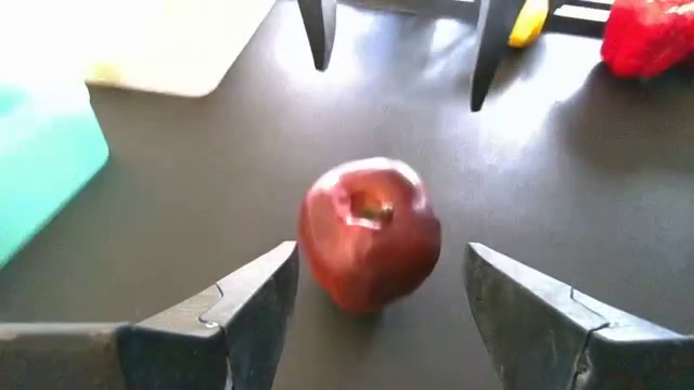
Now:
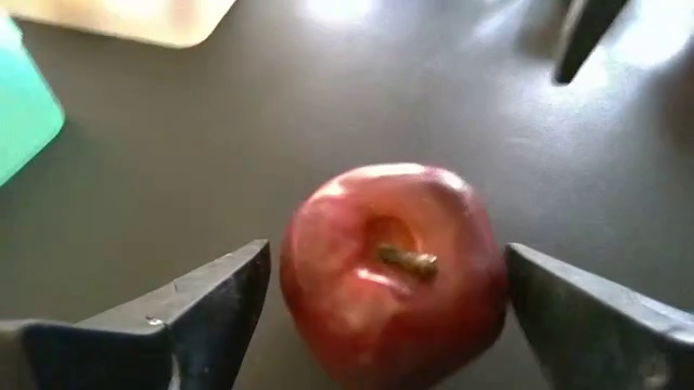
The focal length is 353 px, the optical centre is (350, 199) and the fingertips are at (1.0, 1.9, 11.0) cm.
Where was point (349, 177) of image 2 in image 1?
[338, 171]
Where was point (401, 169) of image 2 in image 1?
[370, 165]
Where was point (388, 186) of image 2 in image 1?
[362, 175]
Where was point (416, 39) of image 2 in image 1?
[377, 82]
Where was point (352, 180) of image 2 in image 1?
[340, 172]
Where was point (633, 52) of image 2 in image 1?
[544, 86]
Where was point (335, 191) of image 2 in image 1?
[329, 179]
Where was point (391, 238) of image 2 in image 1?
[366, 203]
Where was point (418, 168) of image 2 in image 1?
[381, 164]
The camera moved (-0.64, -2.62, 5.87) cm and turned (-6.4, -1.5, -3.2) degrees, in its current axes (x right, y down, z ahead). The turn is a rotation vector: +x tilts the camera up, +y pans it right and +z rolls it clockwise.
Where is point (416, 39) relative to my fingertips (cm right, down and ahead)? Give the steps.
Same point in image 1: (377, 82)
Lens distortion: small
Without the rotation = (377, 82) rotated by (6.4, 1.5, 3.2) degrees = (396, 38)
Disparity in x = 396 - 416 = -20 px
Pixels from centre = 396 - 350 = 46 px
Depth = (focal length * move right - pixels from centre * move ahead) / disparity = (353 * (-0.64) - 46 * 5.87) / (-20) = (-225.92 - 270.02) / (-20) = -495.94 / (-20) = 24.8 cm
Right of the camera = (x - centre x) * depth / focal length = (416 - 350) * 24.8 / 353 = 4.6 cm
Down from the camera = (y - centre y) * depth / focal length = (39 - 199) * 24.8 / 353 = -11.2 cm
From the fingertips = (right, down, depth) - fingertips = (4.6, -11.2, 24.8) - (1.0, 1.9, 11.0) = (3.6, -13.1, 13.8) cm
Between the fingers? no
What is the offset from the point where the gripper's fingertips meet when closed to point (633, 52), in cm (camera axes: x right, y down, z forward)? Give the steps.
Same point in image 1: (544, 86)
Lens distortion: small
Without the rotation = (544, 86) rotated by (6.4, 1.5, 3.2) degrees = (572, 51)
Disparity in x = 572 - 633 = -61 px
Pixels from centre = 572 - 350 = 222 px
Depth = (focal length * move right - pixels from centre * move ahead) / disparity = (353 * (-0.64) - 222 * 5.87) / (-61) = (-225.92 - 1303.14) / (-61) = -1529.06 / (-61) = 25.1 cm
Right of the camera ~ 20.5 cm
Down from the camera ~ -10.6 cm
From the fingertips = (right, down, depth) - fingertips = (20.5, -10.6, 25.1) - (1.0, 1.9, 11.0) = (19.5, -12.5, 14.1) cm
Between the fingers? no
